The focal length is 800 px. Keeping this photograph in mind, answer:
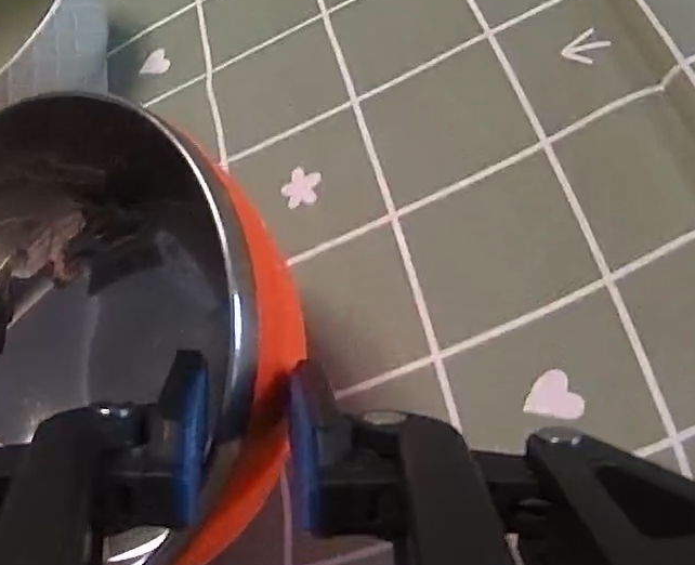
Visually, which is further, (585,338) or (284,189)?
(284,189)

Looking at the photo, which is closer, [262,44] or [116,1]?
[262,44]

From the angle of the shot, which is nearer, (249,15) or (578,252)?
(578,252)

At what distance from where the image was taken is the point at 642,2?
232 mm

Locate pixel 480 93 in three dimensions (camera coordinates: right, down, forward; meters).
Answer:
(0.042, -0.057, 0.245)

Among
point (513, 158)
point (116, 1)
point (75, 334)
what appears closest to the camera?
point (75, 334)

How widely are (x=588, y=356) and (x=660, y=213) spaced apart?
0.140 ft

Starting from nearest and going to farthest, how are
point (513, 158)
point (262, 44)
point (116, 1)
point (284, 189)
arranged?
point (513, 158) < point (284, 189) < point (262, 44) < point (116, 1)

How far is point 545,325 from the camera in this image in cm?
20.6

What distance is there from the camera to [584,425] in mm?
191

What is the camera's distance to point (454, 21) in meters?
0.261

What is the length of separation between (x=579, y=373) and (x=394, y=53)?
0.128m

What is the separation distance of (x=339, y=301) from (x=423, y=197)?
1.55 inches

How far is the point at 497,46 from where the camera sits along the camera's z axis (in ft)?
0.818

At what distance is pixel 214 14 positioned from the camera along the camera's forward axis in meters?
0.316

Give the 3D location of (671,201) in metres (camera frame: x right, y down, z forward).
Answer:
(0.087, -0.019, 0.204)

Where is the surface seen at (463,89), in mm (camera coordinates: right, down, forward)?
(37, -60, 248)

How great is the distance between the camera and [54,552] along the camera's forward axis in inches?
2.53

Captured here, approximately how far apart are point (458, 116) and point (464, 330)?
7.0cm

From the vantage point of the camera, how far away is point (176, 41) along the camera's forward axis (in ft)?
1.045

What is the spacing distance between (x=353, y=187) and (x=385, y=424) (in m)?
0.156

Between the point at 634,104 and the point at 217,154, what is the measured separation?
14.3 centimetres

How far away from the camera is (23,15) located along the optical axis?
0.335 metres
